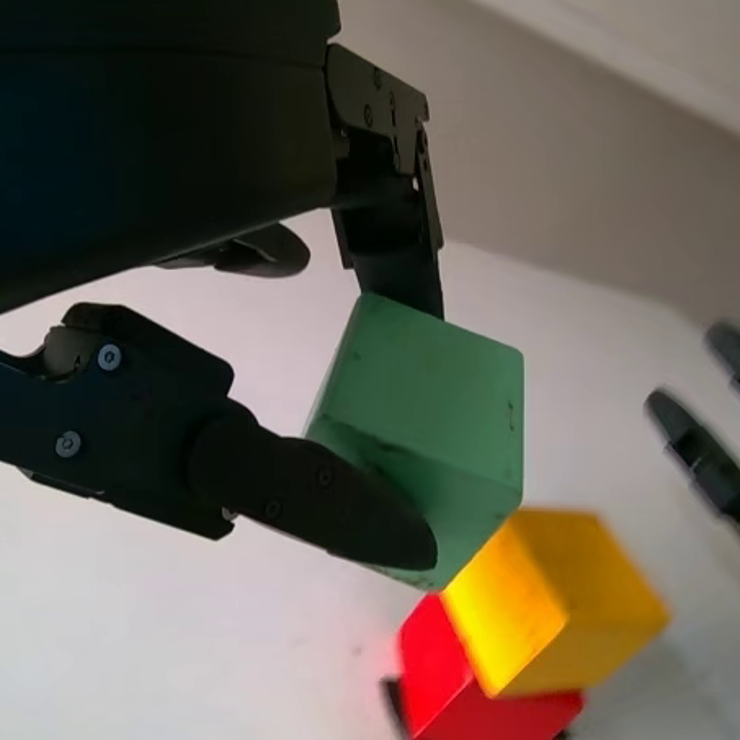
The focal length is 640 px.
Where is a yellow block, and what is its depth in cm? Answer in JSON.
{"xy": [551, 598], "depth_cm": 19.2}
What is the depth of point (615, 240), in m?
0.666
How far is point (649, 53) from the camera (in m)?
0.538
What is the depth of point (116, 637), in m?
0.229
